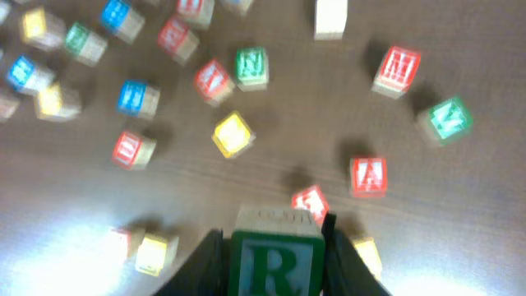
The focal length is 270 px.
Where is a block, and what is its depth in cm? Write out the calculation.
Position in the image: (400, 62)
Opposite edges: (386, 95), (406, 50)
Size in pixels = √((406 − 386)² + (95 − 50)²) = 49 px
Actual size ≈ 5.0 cm
Depth = focal length × actual size / size in pixels = 270 × 5.0 / 49 = 27.6 cm
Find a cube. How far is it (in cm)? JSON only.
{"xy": [251, 60], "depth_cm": 28.9}
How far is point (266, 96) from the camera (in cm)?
31.5
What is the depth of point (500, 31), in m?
0.270
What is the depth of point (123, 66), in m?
0.355
